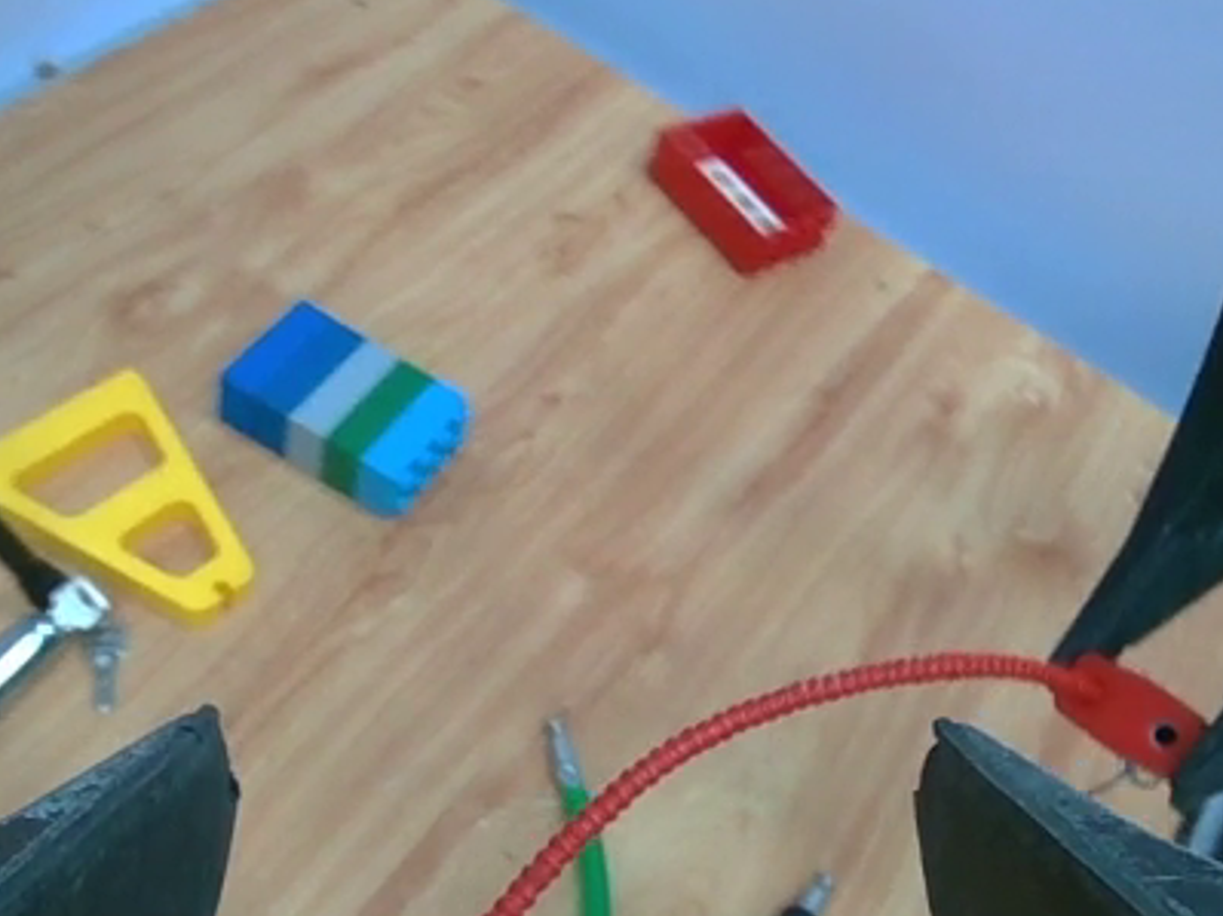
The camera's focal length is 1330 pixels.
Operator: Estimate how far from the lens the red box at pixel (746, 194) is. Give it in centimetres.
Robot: approximately 77.9 cm
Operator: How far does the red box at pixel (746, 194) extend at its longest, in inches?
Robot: approximately 4.3 in
